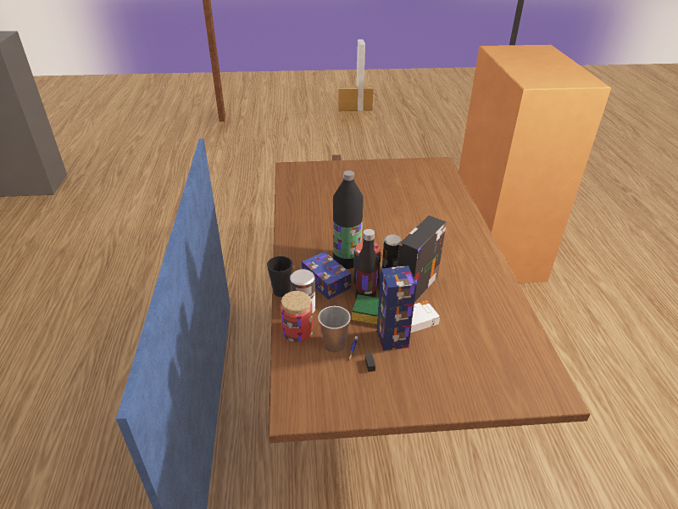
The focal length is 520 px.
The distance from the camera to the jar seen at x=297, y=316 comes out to 1.32 metres.
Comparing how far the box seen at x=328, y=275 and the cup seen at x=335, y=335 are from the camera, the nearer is the cup.
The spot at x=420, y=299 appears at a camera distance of 1.52 metres.
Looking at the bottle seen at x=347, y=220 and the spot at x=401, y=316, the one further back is the bottle seen at x=347, y=220.
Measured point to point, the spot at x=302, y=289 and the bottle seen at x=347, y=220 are 0.26 metres apart.
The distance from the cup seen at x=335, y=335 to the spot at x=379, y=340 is 0.15 metres.
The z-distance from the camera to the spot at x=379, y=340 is 1.39 metres.
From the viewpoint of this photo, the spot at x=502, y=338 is 1.40 metres away.
